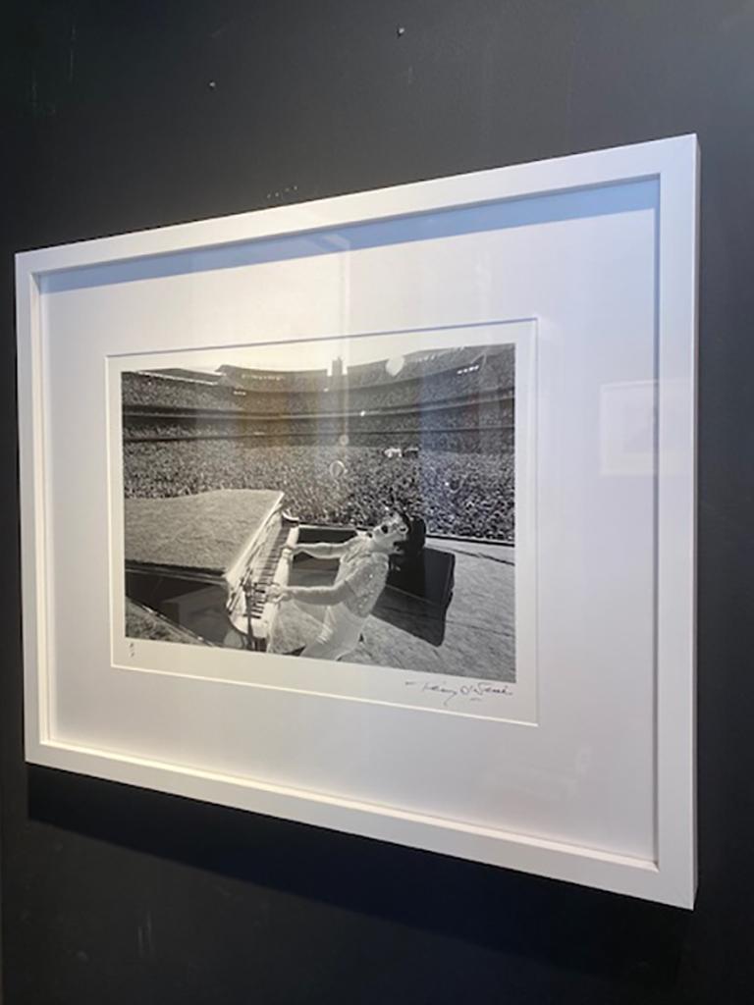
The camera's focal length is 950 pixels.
Q: how far away is the black and white photograph at (x=328, y=502) from the camera in this shot
Use cm.
A: 99.1
Q: Guess how far the framed photograph at (x=379, y=510) is from the lens. Use cm.
A: 96.6
Q: Depth to the surface at (x=338, y=503), please. Use cm.
A: 98.7
Q: If I'm looking through this camera, how far away is the surface at (x=740, y=669) (cm)?
A: 87.5
